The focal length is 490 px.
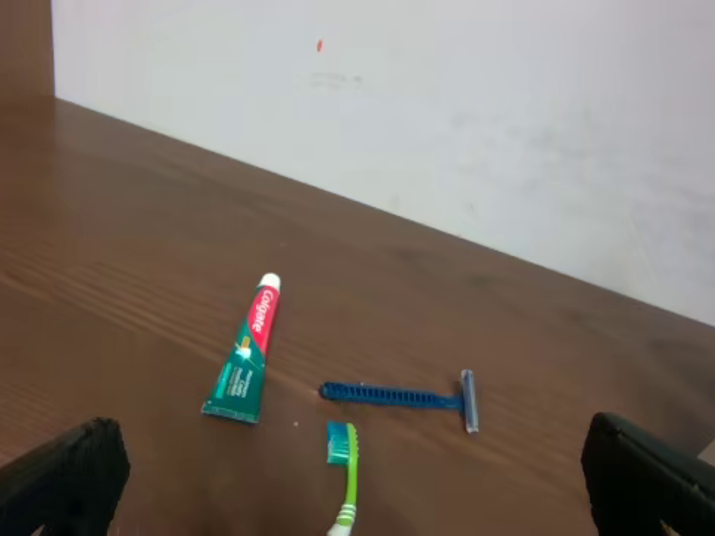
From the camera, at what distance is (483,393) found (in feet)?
1.247

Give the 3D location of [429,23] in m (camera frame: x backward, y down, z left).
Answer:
(-0.519, -0.263, -0.077)

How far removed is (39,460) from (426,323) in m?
0.386

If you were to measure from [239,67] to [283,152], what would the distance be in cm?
11.4

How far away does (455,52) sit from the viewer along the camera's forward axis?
527 mm

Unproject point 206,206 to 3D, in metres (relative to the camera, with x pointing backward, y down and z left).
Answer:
(-0.514, -0.066, 0.163)

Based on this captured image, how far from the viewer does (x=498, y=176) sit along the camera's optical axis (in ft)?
1.894

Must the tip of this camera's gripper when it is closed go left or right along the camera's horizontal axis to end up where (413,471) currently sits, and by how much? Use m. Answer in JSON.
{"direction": "right", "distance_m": 0.038}

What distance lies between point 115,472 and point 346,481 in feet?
0.691

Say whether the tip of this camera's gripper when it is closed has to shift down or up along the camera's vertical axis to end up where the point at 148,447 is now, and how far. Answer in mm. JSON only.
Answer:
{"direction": "down", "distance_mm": 66}

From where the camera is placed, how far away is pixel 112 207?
0.463 metres

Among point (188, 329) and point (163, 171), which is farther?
point (163, 171)

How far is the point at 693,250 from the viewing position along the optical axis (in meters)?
0.571

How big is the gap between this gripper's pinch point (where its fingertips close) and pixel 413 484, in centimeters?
22.2

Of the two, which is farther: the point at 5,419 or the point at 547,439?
the point at 547,439

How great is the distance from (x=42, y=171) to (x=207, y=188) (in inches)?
6.55

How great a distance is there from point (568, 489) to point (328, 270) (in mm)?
268

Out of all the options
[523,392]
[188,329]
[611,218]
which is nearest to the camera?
[188,329]

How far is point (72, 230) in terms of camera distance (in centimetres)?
41.5

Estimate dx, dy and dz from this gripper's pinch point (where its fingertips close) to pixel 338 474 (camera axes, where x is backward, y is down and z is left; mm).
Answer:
(-189, 87, 7)

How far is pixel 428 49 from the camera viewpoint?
1.743ft

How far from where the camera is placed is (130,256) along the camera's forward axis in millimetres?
405

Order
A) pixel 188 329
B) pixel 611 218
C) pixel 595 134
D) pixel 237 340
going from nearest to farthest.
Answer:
pixel 237 340 < pixel 188 329 < pixel 595 134 < pixel 611 218

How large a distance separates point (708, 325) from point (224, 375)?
0.599 m

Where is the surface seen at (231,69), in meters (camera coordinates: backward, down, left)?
(-0.588, -0.244, 0.155)

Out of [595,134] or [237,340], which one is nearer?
[237,340]

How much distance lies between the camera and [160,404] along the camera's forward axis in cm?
28.9
